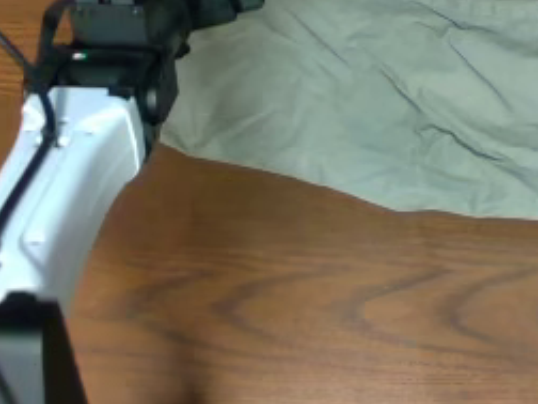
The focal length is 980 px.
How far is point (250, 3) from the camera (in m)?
0.786
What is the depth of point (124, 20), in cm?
64.2
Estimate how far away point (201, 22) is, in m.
0.776
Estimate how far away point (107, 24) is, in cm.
64.4
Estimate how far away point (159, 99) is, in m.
0.625
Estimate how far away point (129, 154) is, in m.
0.593
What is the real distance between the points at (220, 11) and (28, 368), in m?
0.398
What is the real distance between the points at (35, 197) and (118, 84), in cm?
11.1
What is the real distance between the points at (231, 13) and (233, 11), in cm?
0.3
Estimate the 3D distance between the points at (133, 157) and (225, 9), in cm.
20.7
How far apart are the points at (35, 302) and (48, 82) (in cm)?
19.7
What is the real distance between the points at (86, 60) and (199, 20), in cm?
17.1
